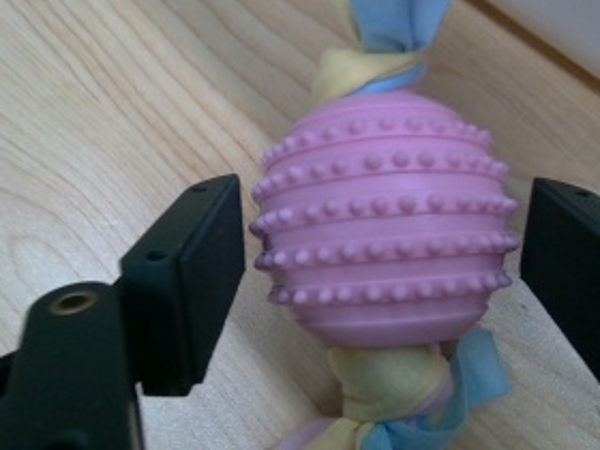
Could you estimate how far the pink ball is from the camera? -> I'd say 7.2 centimetres.
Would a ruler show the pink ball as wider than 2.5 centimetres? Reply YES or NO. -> YES
